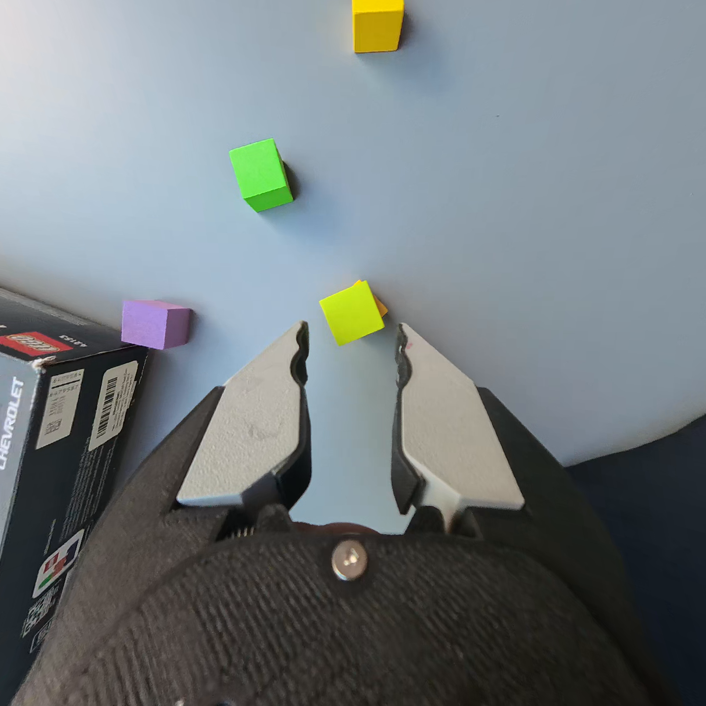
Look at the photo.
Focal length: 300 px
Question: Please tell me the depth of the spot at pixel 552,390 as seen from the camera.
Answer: 20.6 cm.

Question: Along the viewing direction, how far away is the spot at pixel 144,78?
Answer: 17.3 cm.

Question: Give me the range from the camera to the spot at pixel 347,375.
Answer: 20.5 cm.

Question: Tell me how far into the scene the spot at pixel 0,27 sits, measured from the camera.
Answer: 16.9 cm.

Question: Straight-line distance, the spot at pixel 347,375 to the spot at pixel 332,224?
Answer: 9.9 cm.

